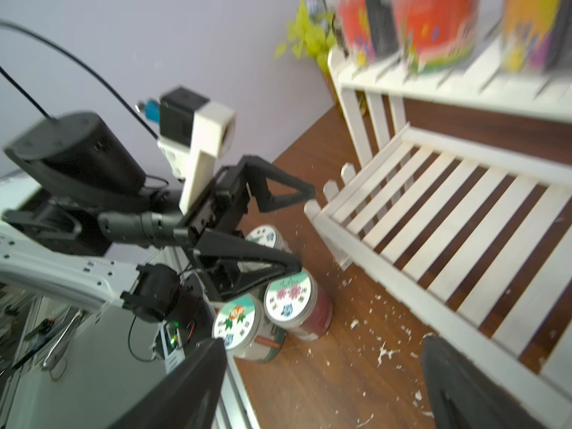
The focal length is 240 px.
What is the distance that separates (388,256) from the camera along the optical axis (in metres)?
0.28

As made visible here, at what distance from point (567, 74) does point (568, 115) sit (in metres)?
0.03

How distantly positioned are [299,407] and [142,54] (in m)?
0.74

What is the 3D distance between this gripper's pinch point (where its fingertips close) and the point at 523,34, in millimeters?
196

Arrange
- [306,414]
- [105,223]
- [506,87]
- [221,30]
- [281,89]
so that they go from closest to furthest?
[506,87] → [105,223] → [306,414] → [221,30] → [281,89]

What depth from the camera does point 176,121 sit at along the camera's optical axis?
0.658ft

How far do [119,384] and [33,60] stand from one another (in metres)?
0.65

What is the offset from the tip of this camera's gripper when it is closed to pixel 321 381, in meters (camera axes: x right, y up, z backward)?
(0.038, -0.184, -0.265)

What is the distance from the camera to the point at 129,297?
0.45 m

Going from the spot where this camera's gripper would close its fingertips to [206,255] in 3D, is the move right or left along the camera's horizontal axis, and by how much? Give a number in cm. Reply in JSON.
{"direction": "left", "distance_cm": 7.9}

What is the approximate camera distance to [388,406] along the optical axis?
0.972ft

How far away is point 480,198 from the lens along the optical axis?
0.26m

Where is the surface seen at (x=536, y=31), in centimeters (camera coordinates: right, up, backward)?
(14.1, 9.6, -11.9)

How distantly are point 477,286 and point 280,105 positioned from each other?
0.71 metres

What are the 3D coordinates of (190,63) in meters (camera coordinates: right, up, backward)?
(-0.233, 0.353, -0.639)

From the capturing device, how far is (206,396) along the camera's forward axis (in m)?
0.09

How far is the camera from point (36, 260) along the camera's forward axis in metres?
0.40

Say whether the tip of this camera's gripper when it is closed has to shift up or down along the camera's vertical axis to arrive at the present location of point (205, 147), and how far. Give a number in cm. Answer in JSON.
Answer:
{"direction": "up", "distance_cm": 10.3}

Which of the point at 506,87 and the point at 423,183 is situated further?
the point at 423,183

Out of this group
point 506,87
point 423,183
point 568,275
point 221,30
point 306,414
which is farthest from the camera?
point 221,30

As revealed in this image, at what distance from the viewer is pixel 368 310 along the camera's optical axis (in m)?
0.38

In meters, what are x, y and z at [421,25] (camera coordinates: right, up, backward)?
(0.095, 0.124, -0.159)

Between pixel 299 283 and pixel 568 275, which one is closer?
pixel 568 275

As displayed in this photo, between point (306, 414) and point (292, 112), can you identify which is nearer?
point (306, 414)

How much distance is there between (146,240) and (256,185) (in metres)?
0.13

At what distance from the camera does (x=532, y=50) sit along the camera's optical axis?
124 millimetres

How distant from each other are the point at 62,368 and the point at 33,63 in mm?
700
